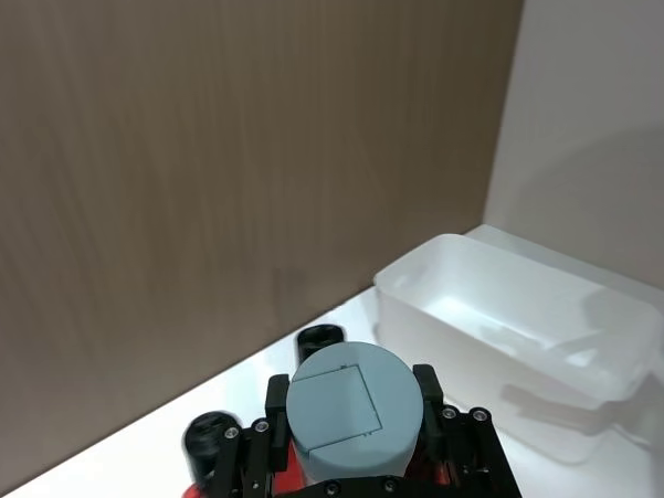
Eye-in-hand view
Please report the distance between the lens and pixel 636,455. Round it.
About 47 cm.
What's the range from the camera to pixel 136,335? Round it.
Somewhere near 47 cm.
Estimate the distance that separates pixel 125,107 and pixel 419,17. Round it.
It's about 40 cm.
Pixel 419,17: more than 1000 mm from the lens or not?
No
